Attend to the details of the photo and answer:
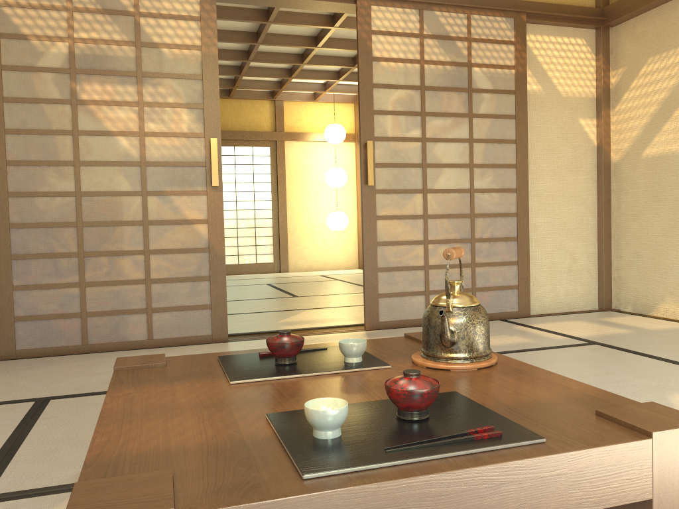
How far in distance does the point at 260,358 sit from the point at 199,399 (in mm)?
365

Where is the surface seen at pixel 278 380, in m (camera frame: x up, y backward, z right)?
(-0.30, -1.38, -0.14)

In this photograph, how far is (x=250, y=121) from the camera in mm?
9756

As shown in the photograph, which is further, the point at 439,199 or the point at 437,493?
the point at 439,199

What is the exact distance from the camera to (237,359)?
159 centimetres

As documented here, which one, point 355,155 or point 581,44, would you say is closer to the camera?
point 581,44

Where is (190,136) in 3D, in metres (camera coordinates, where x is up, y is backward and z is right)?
(0.74, -3.67, -0.93)

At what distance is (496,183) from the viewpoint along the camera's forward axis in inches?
170

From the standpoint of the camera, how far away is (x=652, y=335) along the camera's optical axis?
3545 mm

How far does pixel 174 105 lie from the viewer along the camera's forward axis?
3.63 metres

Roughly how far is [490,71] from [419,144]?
2.57 ft

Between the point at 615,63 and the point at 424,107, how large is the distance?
1.70 m

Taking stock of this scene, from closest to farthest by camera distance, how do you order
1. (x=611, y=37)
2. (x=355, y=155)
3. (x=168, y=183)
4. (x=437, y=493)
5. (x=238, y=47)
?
(x=437, y=493), (x=168, y=183), (x=611, y=37), (x=238, y=47), (x=355, y=155)

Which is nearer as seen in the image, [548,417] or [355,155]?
[548,417]

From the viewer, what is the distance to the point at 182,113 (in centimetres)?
366

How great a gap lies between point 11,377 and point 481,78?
3.52 metres

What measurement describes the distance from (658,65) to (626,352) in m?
2.31

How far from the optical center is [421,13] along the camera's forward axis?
4.10 metres

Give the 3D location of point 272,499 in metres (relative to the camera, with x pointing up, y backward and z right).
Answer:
(-0.32, -0.77, -0.09)

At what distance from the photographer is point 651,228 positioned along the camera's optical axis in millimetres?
4334

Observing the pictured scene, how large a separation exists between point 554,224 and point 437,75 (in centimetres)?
149

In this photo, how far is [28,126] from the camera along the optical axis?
3.41m

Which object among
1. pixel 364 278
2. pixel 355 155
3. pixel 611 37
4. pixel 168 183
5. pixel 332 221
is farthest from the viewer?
pixel 355 155
